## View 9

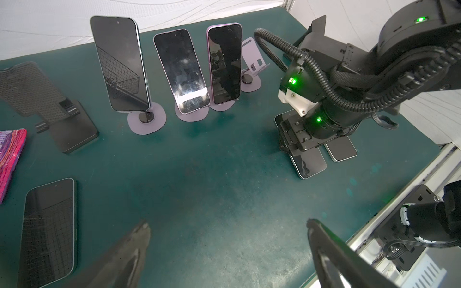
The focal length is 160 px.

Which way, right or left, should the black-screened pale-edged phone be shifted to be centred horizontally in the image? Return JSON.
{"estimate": "right"}
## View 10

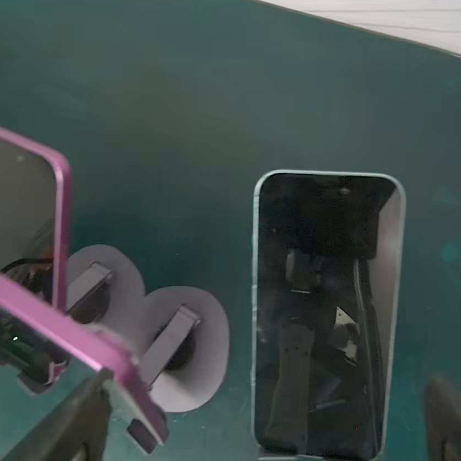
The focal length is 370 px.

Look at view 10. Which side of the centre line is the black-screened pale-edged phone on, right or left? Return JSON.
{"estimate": "right"}
